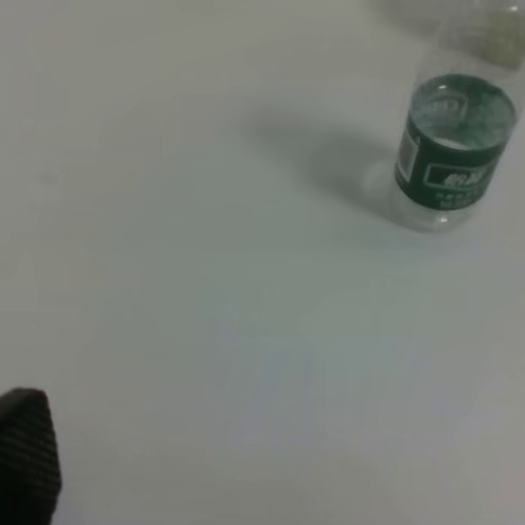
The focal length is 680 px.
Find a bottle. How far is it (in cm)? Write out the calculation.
Location: (476, 70)
Opposite edges: (414, 94), (513, 127)
Size in pixels = sqrt((513 - 414)^2 + (127 - 94)^2) = 104 px
Physical size ≈ 5.1 cm
Depth = focal length * physical size / size in pixels = 680 * 5.1 / 104 = 33.3 cm
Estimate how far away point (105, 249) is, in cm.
37.9
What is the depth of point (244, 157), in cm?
43.0
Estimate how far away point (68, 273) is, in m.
0.37
